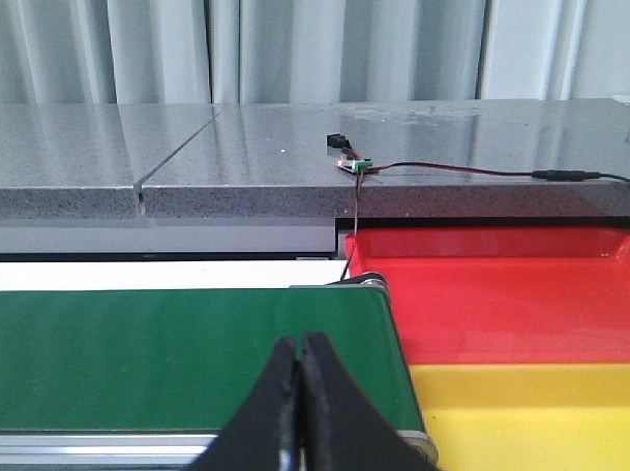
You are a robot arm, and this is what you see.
1. How far in front of the tool tip does the red tray seen at (483, 294) sit along the gripper's pointing direction, ignoring sideways offset? Give it in cm.
37.0
2. Relative to the hand, does the red tray seen at (483, 294) fall on the left or right?
right
3. How far away is the yellow tray seen at (516, 429) from the hand's fingertips? Give it in cm.
29.4
